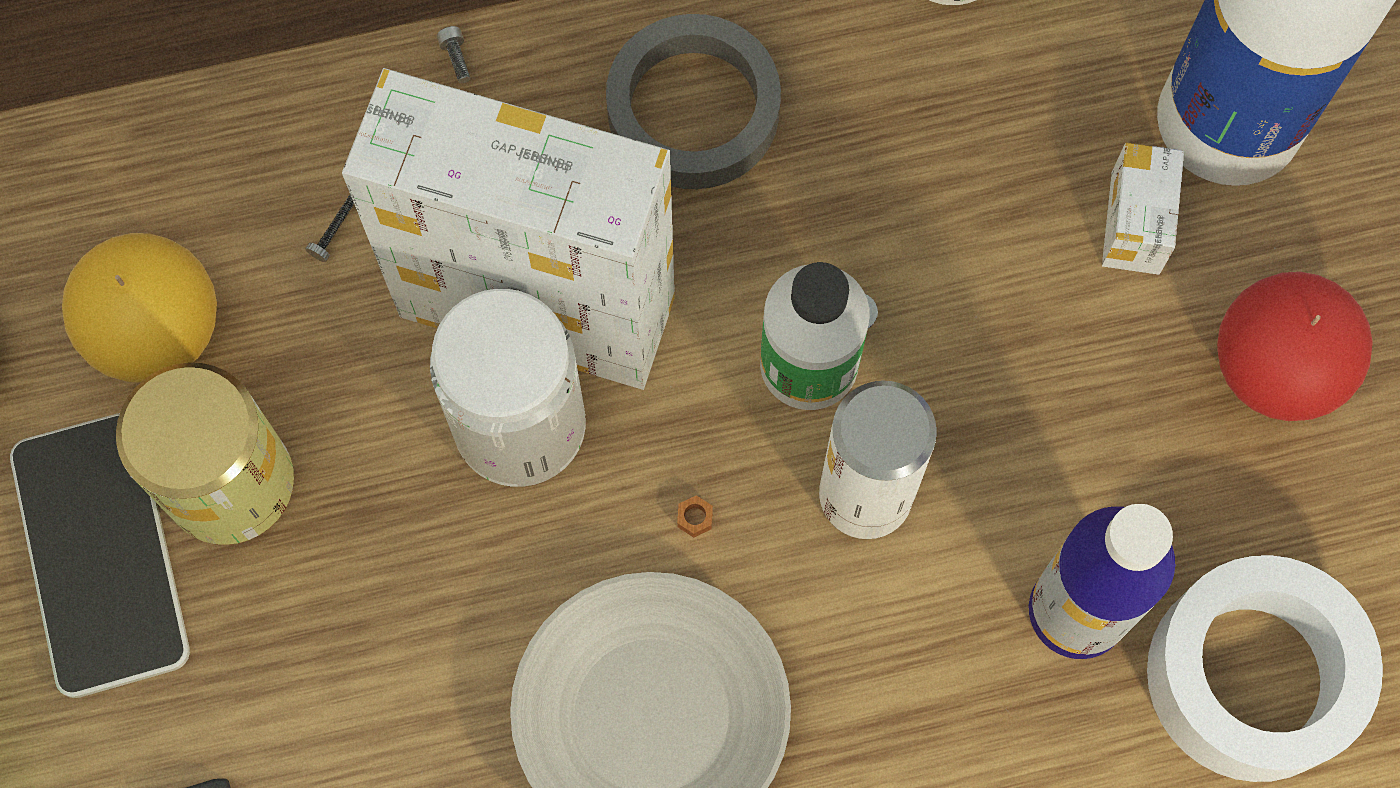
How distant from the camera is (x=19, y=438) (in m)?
1.210

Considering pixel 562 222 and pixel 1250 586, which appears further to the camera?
pixel 1250 586

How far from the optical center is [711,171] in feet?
4.051

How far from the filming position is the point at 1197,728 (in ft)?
3.649

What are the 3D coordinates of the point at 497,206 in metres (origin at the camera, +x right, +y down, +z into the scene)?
(-0.098, -0.091, 1.026)

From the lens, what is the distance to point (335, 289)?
48.74 inches

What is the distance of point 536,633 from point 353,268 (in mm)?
251

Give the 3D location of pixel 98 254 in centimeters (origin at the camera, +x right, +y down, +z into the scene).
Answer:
(-33.2, -7.7, 116.8)

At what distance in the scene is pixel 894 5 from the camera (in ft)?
4.245

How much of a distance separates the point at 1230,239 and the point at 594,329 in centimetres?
38.9

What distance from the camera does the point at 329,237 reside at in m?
1.239

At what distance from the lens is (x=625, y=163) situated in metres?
1.033

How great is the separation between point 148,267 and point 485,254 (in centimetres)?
20.9

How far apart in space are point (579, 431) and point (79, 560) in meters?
0.288

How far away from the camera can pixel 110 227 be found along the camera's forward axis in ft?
4.100

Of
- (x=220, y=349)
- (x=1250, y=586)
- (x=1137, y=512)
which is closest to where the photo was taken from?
(x=1137, y=512)

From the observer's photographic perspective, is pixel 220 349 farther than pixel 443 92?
Yes
